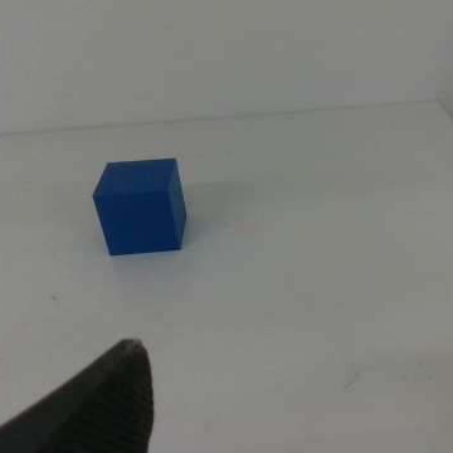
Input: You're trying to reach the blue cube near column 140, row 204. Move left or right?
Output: Left!
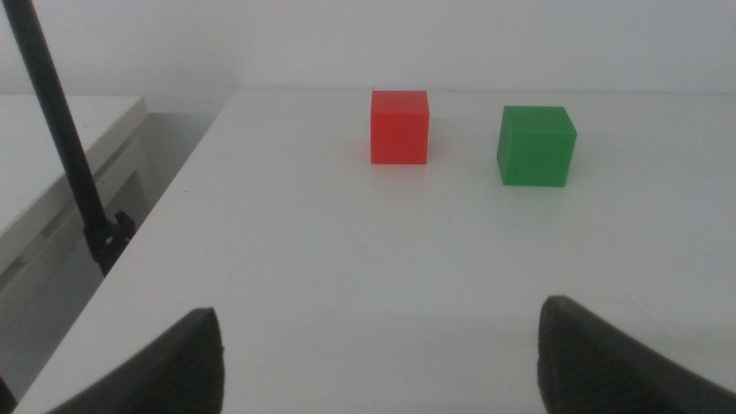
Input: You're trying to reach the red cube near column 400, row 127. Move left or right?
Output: Right!
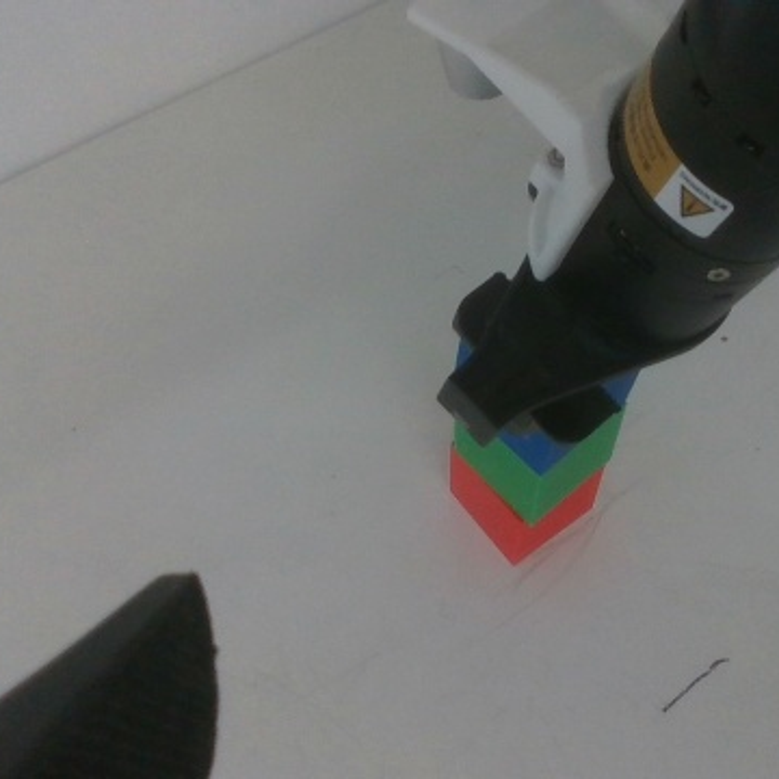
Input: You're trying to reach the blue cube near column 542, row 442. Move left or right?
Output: Right!
